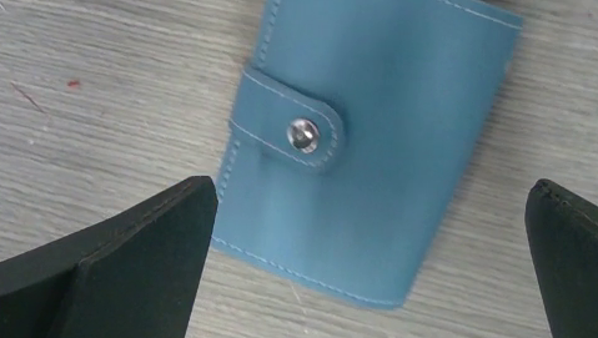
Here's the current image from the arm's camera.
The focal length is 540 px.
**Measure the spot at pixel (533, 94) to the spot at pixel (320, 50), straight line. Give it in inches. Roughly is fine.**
3 inches

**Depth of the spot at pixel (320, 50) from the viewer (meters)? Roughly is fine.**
0.16 meters

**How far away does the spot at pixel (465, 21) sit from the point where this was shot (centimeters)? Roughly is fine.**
14 centimeters

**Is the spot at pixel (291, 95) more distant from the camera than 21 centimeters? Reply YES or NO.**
NO

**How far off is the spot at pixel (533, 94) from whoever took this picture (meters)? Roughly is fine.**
0.17 meters

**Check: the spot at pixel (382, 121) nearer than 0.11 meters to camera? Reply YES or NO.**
NO

